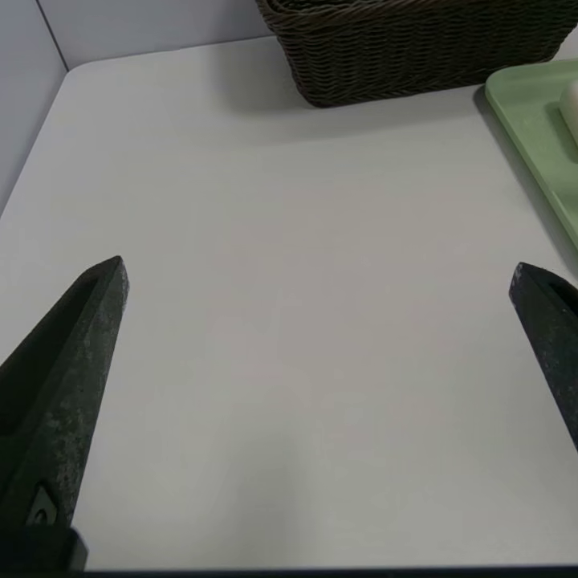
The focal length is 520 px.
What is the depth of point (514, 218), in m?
0.360
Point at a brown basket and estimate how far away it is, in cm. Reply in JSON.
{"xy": [373, 49], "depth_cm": 42.6}
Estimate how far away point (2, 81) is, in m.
0.467
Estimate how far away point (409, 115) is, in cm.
45.8
